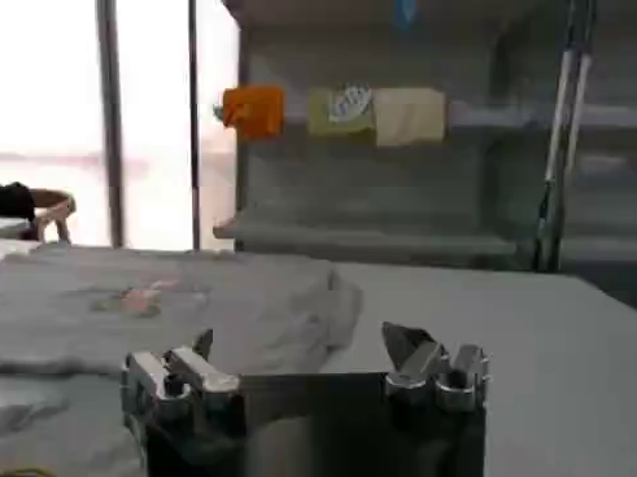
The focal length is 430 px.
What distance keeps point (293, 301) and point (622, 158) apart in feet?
4.888

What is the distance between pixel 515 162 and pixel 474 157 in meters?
0.264

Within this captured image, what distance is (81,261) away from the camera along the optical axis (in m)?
0.708

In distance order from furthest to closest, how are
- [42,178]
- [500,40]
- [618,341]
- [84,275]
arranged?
[42,178]
[500,40]
[84,275]
[618,341]

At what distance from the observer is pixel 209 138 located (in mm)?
1781

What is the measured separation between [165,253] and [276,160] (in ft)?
3.084

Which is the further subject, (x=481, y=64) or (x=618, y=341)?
(x=481, y=64)

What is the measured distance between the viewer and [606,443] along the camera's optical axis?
31.7 centimetres

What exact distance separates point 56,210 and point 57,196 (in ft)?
1.049

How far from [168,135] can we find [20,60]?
0.825 meters

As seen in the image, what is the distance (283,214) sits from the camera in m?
1.547

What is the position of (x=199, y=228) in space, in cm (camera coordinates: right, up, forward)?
(-35.2, 2.8, 124.5)

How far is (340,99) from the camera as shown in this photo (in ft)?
4.061

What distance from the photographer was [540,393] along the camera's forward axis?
1.242 ft

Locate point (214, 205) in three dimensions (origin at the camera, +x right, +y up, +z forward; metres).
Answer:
(-0.439, 0.139, 1.791)

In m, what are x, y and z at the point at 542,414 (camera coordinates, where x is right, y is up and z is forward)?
(0.178, -0.140, 0.348)

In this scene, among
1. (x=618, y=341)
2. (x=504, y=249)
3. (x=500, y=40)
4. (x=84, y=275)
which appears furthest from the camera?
(x=500, y=40)

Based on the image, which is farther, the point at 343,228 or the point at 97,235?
the point at 97,235

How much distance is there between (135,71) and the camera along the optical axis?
1.880 meters

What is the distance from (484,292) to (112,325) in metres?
0.500

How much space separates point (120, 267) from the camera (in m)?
0.682

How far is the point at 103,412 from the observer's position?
30.8 centimetres

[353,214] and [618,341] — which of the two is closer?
[618,341]
